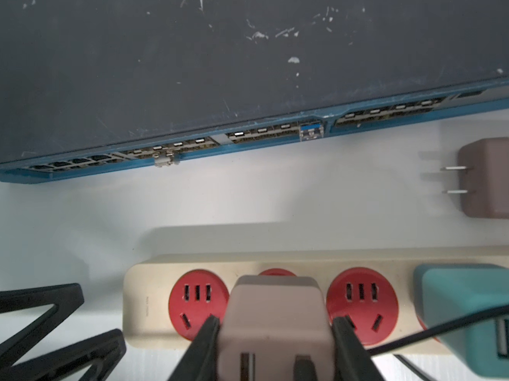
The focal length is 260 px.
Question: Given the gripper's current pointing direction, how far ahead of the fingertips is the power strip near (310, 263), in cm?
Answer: 4.8 centimetres.

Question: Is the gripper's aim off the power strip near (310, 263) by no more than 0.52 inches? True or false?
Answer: False.

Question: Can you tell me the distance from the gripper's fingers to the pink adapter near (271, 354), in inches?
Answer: About 0.5 inches.

